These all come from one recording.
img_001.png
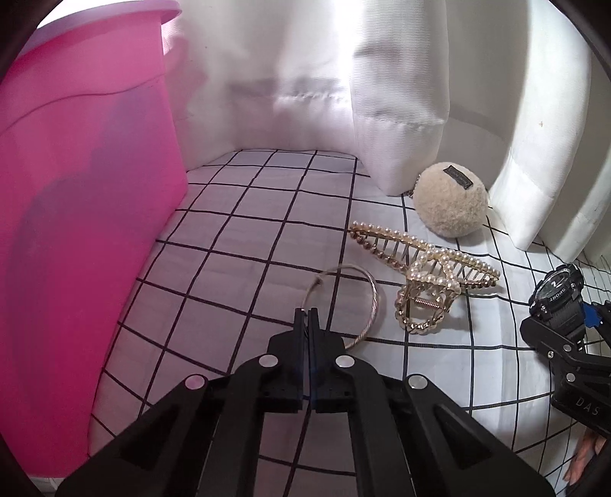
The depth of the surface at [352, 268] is 0.155 m.
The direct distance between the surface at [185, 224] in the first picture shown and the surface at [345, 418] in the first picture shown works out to 0.189 m.
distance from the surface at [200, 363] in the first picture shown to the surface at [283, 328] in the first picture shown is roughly 0.055 m
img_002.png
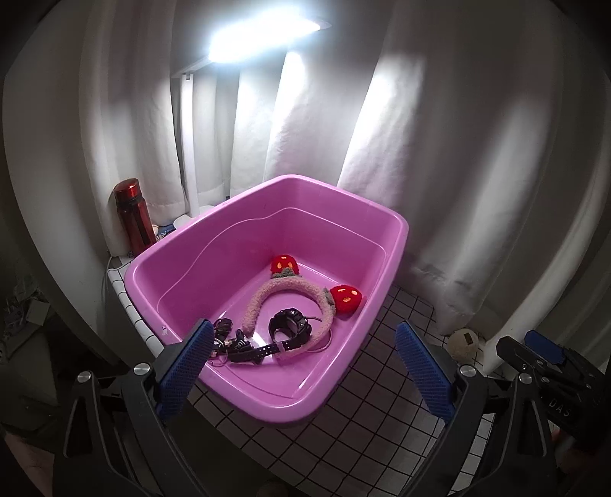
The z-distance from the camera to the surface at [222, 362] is 0.334 m.
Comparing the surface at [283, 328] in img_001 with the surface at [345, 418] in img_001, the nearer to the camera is the surface at [345, 418] in img_001.
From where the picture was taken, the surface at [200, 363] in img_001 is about 0.118 m away.
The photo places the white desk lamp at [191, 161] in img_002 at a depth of 0.483 m.
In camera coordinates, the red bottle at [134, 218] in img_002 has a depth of 0.402 m.
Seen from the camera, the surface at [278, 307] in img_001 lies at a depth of 0.140 m.
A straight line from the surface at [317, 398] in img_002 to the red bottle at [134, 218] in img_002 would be 0.490 m long.
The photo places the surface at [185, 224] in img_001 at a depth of 0.187 m.
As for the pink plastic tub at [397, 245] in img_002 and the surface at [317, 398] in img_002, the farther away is the pink plastic tub at [397, 245] in img_002.
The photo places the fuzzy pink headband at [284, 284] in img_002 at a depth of 0.443 m.
